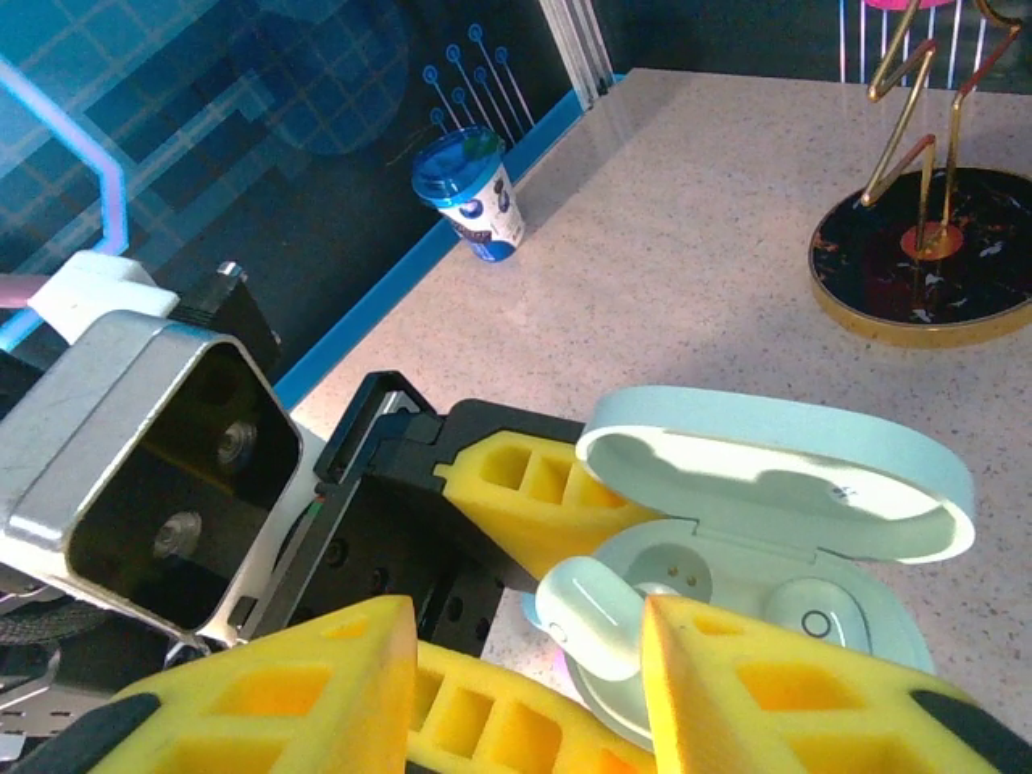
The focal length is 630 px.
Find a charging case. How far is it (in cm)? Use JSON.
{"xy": [776, 491], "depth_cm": 11.1}
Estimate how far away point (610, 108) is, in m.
0.734
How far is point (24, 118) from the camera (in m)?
0.490
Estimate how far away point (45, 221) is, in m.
0.523
